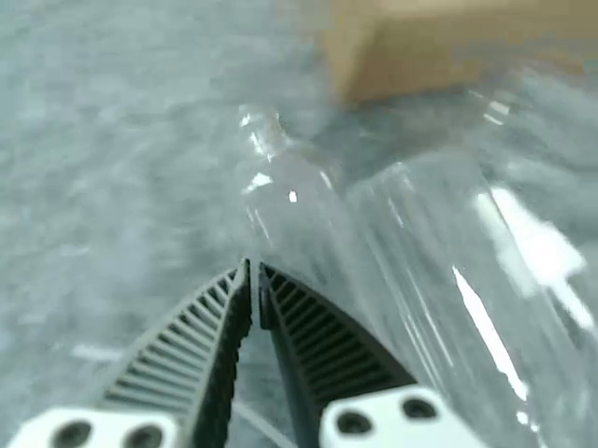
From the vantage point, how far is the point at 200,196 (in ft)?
0.52

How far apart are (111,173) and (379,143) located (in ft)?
0.34

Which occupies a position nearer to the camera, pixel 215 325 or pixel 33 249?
pixel 215 325

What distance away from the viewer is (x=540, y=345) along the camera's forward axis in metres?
0.15

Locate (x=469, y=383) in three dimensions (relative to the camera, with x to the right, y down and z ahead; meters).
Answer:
(0.059, 0.054, 0.145)

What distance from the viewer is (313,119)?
0.17m

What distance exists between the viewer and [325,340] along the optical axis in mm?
101

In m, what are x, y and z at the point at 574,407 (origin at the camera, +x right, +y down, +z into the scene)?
(0.096, 0.063, 0.146)

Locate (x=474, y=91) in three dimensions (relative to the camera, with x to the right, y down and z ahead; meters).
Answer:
(0.074, -0.057, 0.177)

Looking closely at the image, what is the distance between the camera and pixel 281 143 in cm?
16.5

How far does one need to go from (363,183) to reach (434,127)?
1.59 inches

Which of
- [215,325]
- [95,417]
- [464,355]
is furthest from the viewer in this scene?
[464,355]

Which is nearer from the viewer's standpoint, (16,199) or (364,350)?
(364,350)

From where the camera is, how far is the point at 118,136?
16.0 cm

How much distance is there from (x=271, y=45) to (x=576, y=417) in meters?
0.18

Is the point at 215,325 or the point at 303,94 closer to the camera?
the point at 215,325

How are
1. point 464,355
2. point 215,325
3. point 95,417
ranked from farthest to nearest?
point 464,355
point 215,325
point 95,417

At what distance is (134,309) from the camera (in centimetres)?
14.7

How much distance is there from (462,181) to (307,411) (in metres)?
0.12

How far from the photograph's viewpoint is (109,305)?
0.15 metres

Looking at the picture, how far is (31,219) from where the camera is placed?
15.2 cm

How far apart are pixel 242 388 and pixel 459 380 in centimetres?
7.4

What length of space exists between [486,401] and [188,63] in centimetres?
16.8
